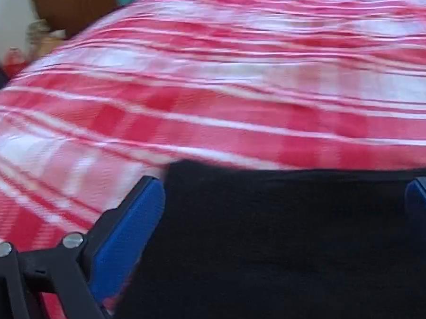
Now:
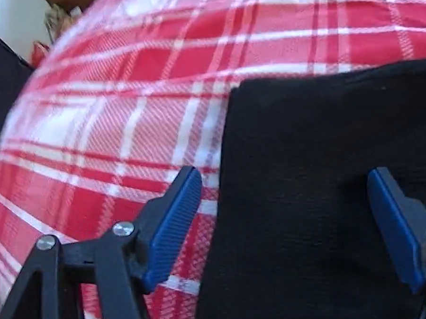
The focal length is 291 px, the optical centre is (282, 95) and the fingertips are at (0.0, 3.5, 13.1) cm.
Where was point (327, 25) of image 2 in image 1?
[266, 123]
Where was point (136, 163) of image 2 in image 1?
[77, 202]
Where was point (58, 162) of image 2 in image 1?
[12, 179]
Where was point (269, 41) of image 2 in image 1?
[213, 127]
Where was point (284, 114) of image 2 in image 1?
[208, 197]
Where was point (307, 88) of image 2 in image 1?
[230, 179]
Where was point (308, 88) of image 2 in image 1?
[230, 179]
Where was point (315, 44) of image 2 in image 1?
[252, 138]
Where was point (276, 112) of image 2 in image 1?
[201, 194]
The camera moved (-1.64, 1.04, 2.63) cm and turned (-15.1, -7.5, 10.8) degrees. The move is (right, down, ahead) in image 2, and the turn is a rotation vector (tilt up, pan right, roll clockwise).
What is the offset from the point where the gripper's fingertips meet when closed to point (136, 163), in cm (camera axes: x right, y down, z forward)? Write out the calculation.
Match in image 1: (77, 202)
Lens distortion: too large to triangulate
Depth by eye ≈ 14.8 cm
Right of the camera ≈ -8.3 cm
Down from the camera ≈ 3.9 cm
Offset = (right, down, depth) - fingertips = (-8.3, 3.9, 14.8) - (0.0, 3.5, 13.1) = (-8.3, 0.4, 1.7) cm
Between the fingers? no
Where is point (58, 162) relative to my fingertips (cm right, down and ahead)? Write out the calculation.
Match in image 1: (12, 179)
Lens distortion: too large to triangulate
Depth by eye ≈ 15.8 cm
Right of the camera ≈ -16.0 cm
Down from the camera ≈ 4.8 cm
Offset = (right, down, depth) - fingertips = (-16.0, 4.8, 15.8) - (0.0, 3.5, 13.1) = (-16.0, 1.3, 2.7) cm
Between the fingers? no
